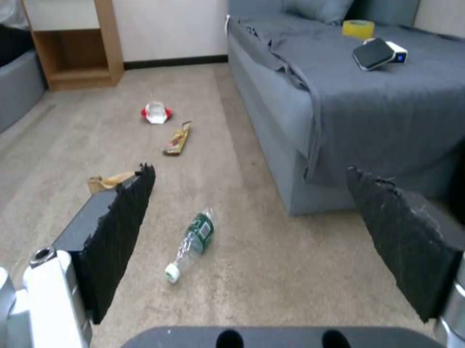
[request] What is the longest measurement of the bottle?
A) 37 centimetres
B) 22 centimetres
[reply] B
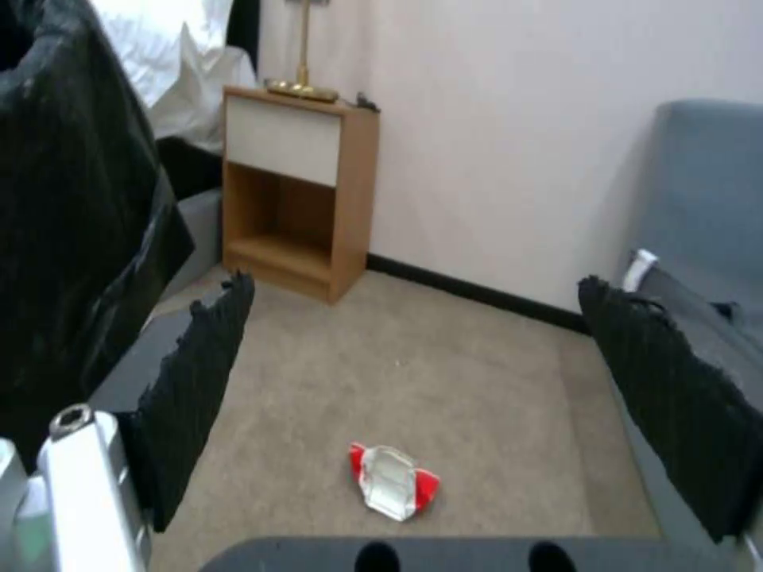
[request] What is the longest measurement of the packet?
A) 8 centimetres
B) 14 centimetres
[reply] B
